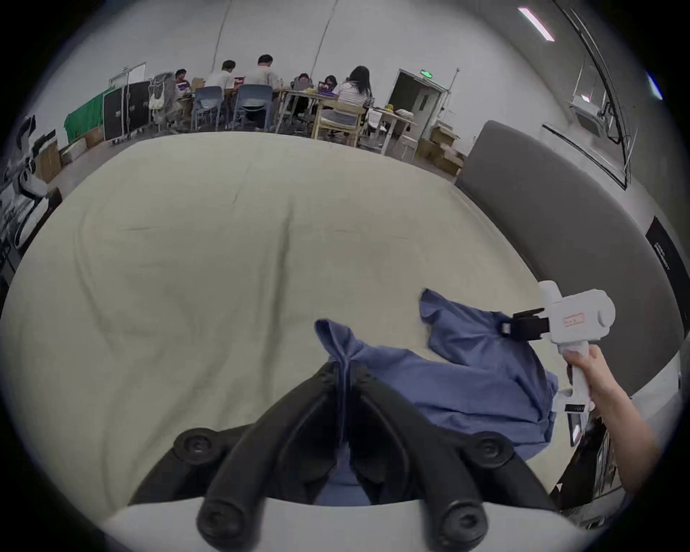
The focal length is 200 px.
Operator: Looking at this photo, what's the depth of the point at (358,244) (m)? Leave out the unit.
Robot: 0.38
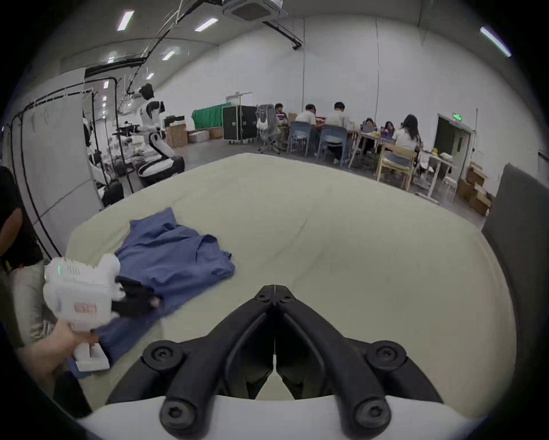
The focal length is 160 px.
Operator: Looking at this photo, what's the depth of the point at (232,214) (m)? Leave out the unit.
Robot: 0.52
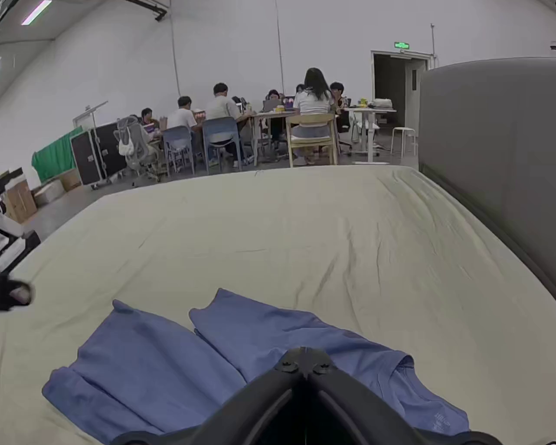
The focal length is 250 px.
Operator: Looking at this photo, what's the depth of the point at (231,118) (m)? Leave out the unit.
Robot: 2.90
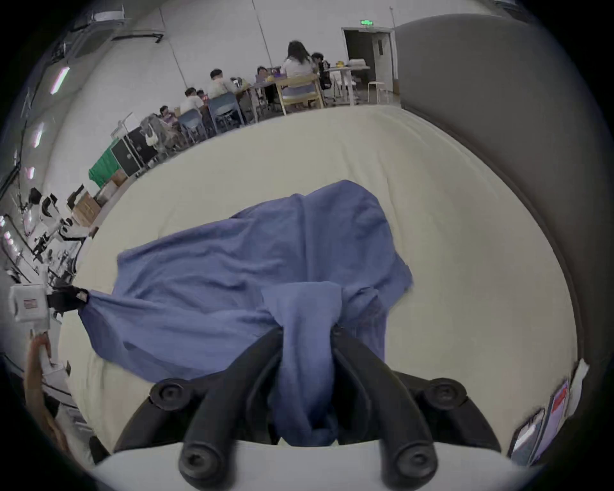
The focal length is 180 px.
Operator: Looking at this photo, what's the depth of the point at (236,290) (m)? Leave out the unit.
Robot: 0.24
